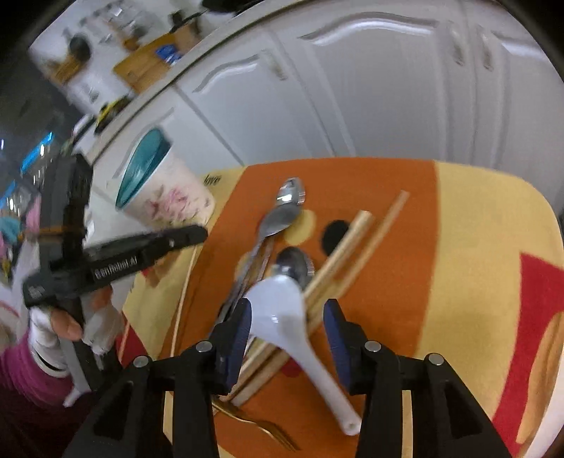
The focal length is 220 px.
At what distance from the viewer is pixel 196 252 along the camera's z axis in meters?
0.278

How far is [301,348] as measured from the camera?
0.148 meters

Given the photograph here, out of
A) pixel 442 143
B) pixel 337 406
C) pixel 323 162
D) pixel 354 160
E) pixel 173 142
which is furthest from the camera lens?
pixel 173 142

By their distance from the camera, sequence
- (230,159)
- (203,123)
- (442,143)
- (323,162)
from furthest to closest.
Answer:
(230,159)
(203,123)
(442,143)
(323,162)

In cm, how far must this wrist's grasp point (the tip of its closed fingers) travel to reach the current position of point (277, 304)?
4.1

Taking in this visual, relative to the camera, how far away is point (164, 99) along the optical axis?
552 millimetres

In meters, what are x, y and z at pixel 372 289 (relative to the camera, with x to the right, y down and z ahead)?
(0.066, 0.030, 0.152)

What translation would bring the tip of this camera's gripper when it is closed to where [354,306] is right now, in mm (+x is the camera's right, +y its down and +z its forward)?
(52, 6, 24)

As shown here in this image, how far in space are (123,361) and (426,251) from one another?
435 millimetres

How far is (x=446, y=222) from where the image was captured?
14.3 centimetres

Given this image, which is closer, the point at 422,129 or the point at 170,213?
the point at 170,213

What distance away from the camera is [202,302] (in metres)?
0.229

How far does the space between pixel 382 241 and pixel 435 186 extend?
0.262 ft

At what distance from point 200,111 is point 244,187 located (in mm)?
647

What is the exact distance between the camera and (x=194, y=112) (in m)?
0.672

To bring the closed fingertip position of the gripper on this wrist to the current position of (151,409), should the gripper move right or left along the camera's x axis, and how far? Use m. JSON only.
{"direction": "left", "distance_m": 0.044}

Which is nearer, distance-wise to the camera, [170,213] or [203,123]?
[170,213]

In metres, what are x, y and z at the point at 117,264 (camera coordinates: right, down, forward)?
(-0.105, 0.009, 0.108)

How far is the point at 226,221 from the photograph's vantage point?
27.6 cm

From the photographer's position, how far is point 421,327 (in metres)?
0.121

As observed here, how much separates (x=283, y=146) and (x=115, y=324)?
2.473 ft

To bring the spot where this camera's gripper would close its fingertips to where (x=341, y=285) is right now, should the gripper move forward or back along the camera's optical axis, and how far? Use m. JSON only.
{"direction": "forward", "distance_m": 0.031}

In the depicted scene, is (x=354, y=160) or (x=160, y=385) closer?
(x=160, y=385)

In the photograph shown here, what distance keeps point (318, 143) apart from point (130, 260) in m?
0.681

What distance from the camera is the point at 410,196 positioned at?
170 millimetres

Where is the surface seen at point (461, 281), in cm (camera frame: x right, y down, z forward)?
(13.0, 2.3, 11.9)

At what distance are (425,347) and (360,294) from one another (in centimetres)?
6.6
